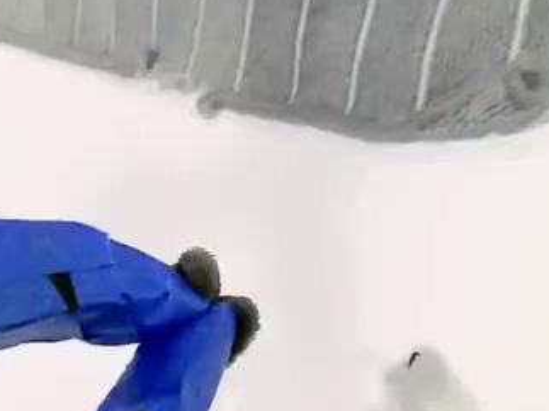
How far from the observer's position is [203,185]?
282mm

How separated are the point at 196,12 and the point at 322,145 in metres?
0.073

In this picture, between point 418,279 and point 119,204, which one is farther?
point 119,204

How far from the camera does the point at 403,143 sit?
233mm

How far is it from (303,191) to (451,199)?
0.171ft

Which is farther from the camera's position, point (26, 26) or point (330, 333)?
point (26, 26)

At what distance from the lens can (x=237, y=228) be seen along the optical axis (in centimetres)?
27.3

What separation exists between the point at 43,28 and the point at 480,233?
0.213 m

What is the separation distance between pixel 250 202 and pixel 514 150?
94 mm

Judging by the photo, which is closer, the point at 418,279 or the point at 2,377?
the point at 418,279

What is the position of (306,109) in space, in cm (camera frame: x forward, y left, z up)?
(25.2, -1.1, 3.1)

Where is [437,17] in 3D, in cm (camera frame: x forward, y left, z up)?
(22.5, -4.7, 5.4)

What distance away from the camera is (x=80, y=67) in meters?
0.319

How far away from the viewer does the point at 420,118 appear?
230mm

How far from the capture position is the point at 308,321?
257 mm

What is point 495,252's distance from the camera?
0.218 m

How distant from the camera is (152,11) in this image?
0.967 feet

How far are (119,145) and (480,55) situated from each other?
149 mm

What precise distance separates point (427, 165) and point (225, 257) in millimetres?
84

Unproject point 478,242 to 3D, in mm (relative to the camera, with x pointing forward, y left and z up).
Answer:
(221, -59, -11)

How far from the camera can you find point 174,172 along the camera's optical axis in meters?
0.290
